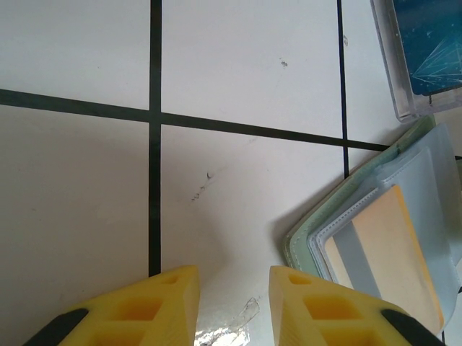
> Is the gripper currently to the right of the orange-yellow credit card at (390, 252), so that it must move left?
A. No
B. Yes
A
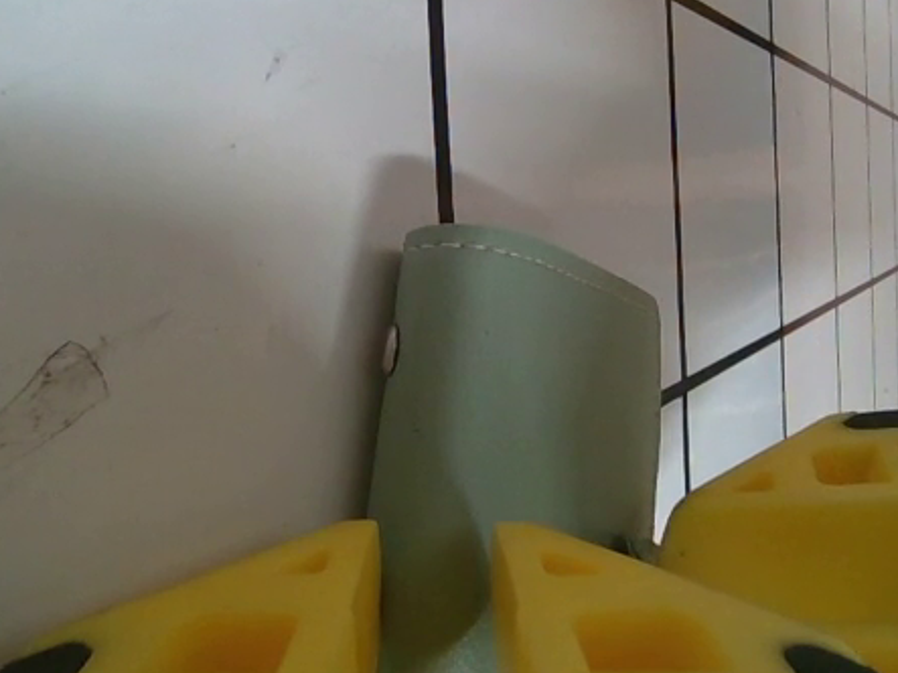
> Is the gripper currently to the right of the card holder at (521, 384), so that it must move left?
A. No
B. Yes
A
